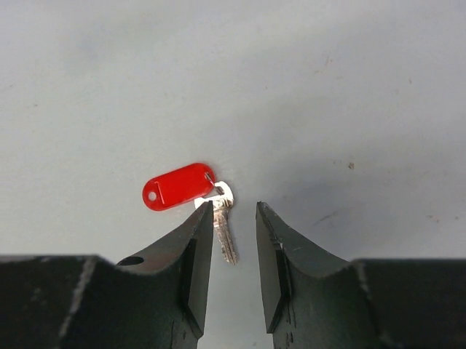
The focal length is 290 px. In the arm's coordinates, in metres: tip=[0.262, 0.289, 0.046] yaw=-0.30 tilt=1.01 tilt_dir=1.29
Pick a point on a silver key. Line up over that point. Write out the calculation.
Silver key: at (222, 201)
Spot straight below the gripper: (236, 208)
Error right in the picture: about -0.009 m
Error up in the picture: about 0.005 m
Picture right, in the arm's axes = (cos(yaw), sin(yaw)) = (cos(-0.30), sin(-0.30)) = (0.955, -0.296)
Picture up, in the arm's axes = (-sin(yaw), cos(yaw)) = (0.296, 0.955)
Move = error right * picture right + error up * picture up = -0.009 * (0.955, -0.296) + 0.005 * (0.296, 0.955) = (-0.007, 0.007) m
New position = tip + move = (0.262, 0.289) + (-0.007, 0.007) = (0.255, 0.296) m
Length of the move = sqrt((-0.007)^2 + 0.007^2) = 0.010 m
Already lined up (within 0.02 m)? 0.010 < 0.02, so yes
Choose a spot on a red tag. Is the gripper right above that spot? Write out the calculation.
Red tag: at (186, 183)
Spot straight below the gripper: (236, 208)
Error right in the picture: about -0.031 m
Error up in the picture: about 0.016 m
Picture right, in the arm's axes = (cos(yaw), sin(yaw)) = (cos(-0.30), sin(-0.30)) = (0.955, -0.296)
Picture up, in the arm's axes = (-sin(yaw), cos(yaw)) = (0.296, 0.955)
Move = error right * picture right + error up * picture up = -0.031 * (0.955, -0.296) + 0.016 * (0.296, 0.955) = (-0.025, 0.024) m
New position = tip + move = (0.262, 0.289) + (-0.025, 0.024) = (0.237, 0.313) m
Length of the move = sqrt((-0.025)^2 + 0.024^2) = 0.035 m
Lined up (within 0.02 m)? 0.035 >= 0.02, so no
